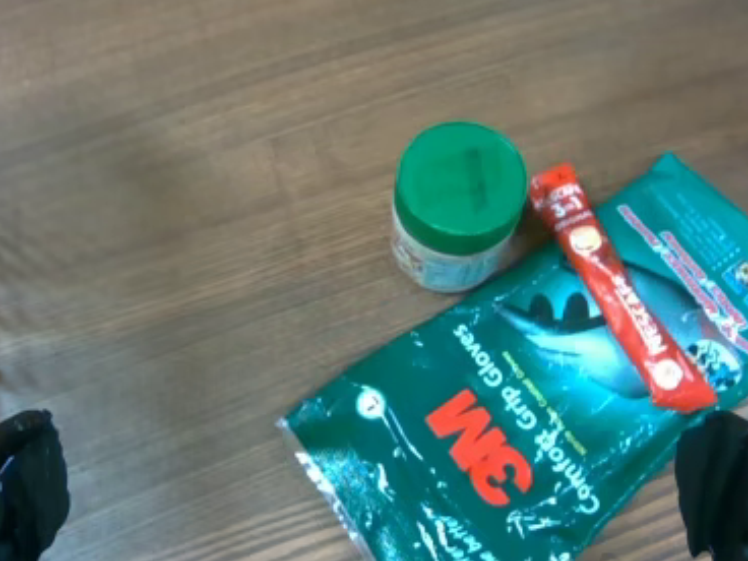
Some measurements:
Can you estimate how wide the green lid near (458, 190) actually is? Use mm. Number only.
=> 63
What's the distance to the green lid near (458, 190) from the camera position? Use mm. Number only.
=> 324
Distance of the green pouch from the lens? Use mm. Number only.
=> 334
